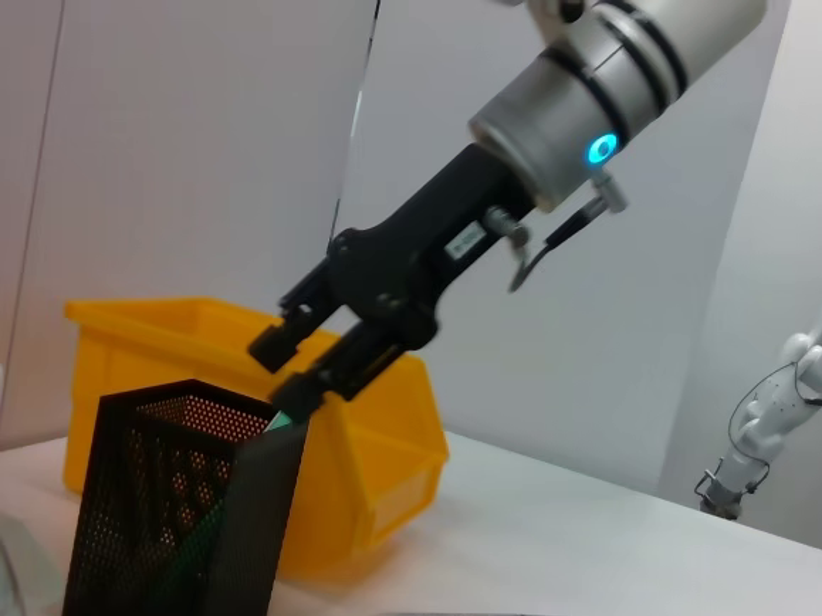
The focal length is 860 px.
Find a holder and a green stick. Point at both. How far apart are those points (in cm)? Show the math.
Holder: at (171, 541), depth ≈ 38.2 cm
Green stick: at (283, 420), depth ≈ 41.6 cm
Gap across the image ≈ 6.5 cm
Depth gap = 41.6 - 38.2 = 3.4 cm
Total distance = √(gap across the image² + depth gap²) = √(6.5² + 3.4²) = 7.3 cm
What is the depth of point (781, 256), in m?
2.381
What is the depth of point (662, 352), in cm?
85.5
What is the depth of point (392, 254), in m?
0.364
